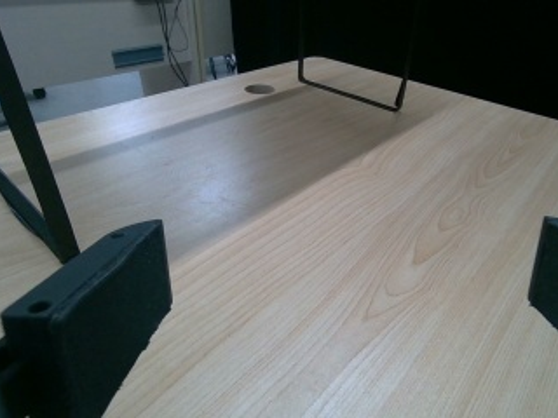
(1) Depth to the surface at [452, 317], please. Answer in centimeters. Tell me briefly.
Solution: The distance from the camera to the surface at [452, 317] is 29.3cm.
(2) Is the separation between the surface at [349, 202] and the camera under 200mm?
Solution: No
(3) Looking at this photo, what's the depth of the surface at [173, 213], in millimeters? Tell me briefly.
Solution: Seen from the camera, the surface at [173, 213] lies at a depth of 407mm.
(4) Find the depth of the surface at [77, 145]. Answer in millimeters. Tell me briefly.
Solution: From the viewpoint of this photo, the surface at [77, 145] is 536mm away.
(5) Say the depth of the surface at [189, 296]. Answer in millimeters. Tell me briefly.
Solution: The distance between the lens and the surface at [189, 296] is 311mm.
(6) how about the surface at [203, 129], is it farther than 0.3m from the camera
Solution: Yes
